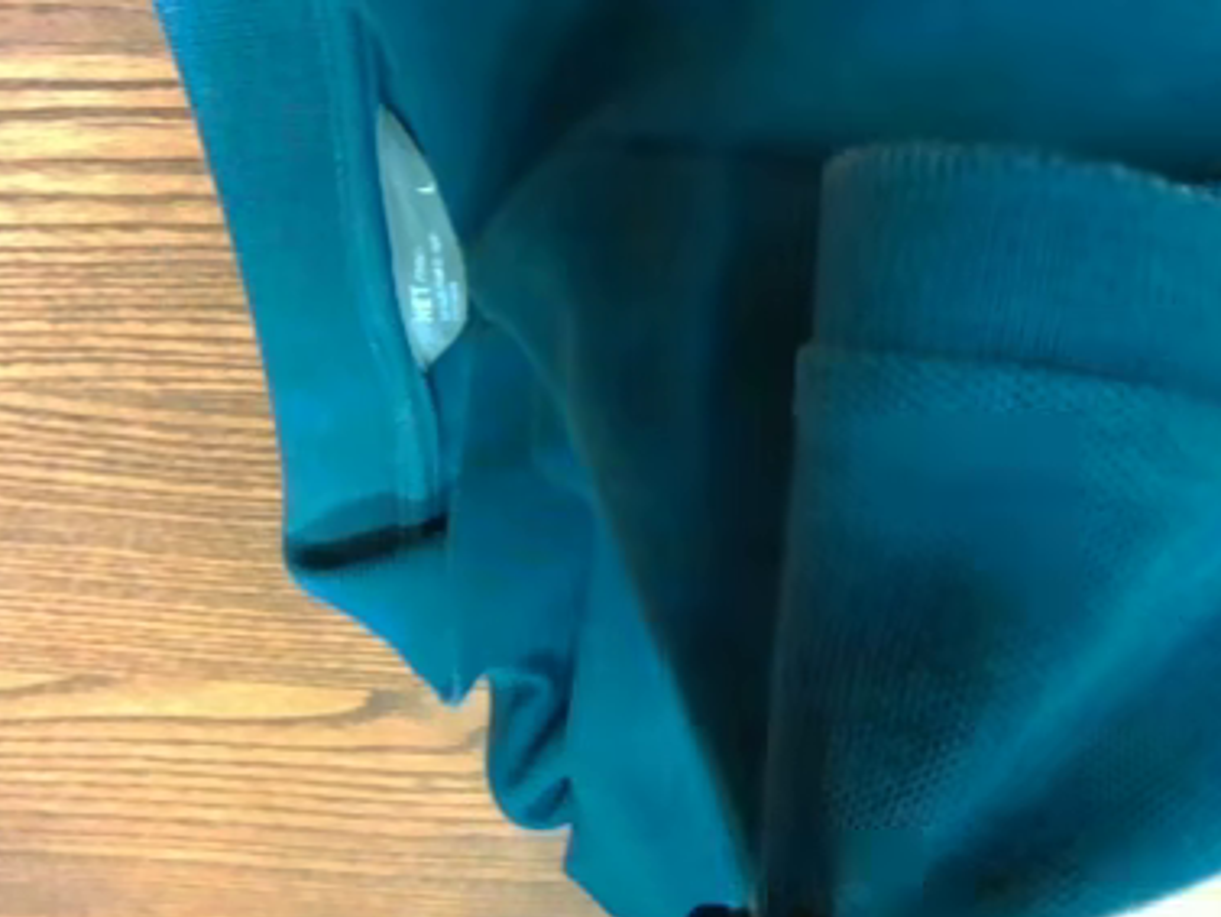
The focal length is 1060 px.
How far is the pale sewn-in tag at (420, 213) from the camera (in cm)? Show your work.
Real span ≈ 4.2 cm
Edge pixels: (410, 137), (439, 355)
Span in the image = √((439 - 410)² + (355 - 137)²) = 220 px
Distance = focal length × real span / span in the image = 1060 × 4.2 / 220 = 20.2 cm
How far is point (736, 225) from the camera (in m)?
0.186
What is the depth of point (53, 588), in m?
0.281
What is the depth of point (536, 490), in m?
0.214
